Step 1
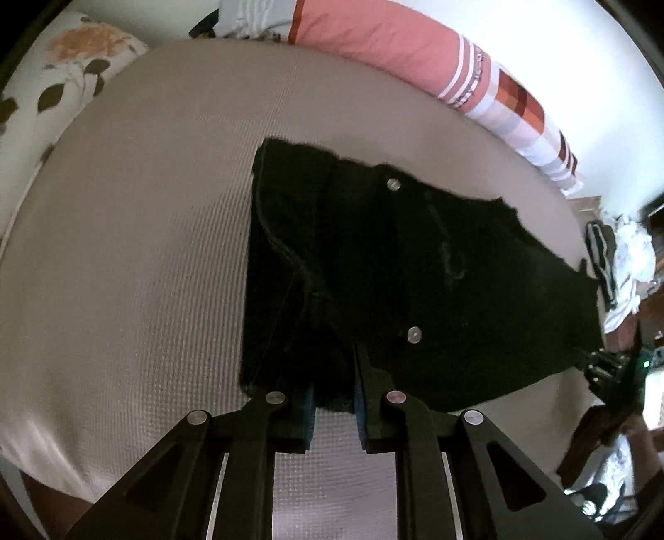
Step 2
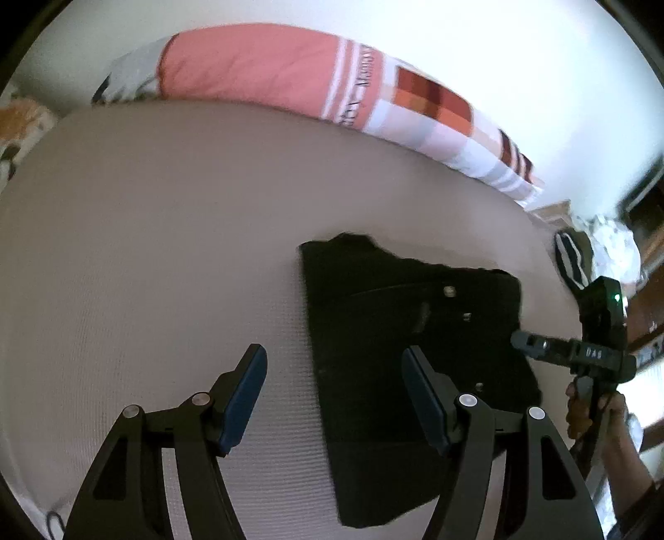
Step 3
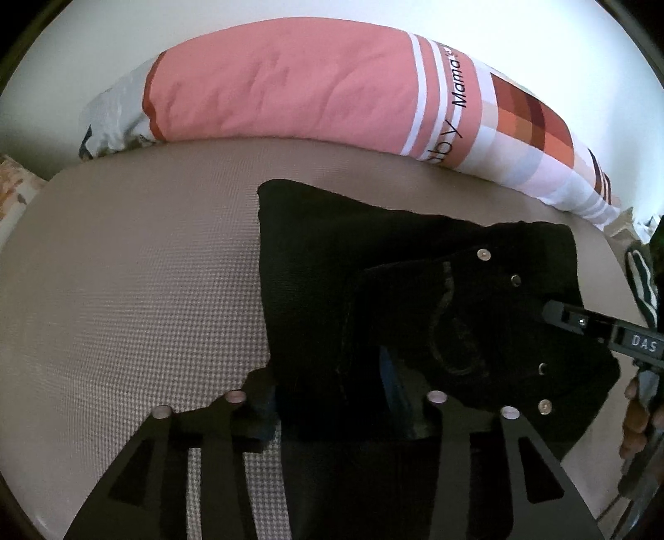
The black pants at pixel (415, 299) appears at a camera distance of 13.0 cm.
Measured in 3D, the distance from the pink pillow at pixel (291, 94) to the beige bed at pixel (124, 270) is 21.5 cm.
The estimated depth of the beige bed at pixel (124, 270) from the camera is 14.2 cm.
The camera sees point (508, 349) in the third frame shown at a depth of 12.0 cm.
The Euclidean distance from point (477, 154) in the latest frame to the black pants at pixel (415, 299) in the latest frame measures 22.4 cm.
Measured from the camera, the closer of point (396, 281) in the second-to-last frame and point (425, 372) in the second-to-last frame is point (425, 372) in the second-to-last frame.
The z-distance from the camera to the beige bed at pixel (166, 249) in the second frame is 18.6 cm.
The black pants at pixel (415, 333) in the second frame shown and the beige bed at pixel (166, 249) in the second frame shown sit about 22.2 cm from each other.
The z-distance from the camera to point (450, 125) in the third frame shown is 20.8 cm.
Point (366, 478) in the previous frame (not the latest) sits 14.3 cm from the camera.
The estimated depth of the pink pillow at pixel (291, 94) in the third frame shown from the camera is 20.0 cm.
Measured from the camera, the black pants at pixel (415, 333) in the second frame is 19.9 cm away.
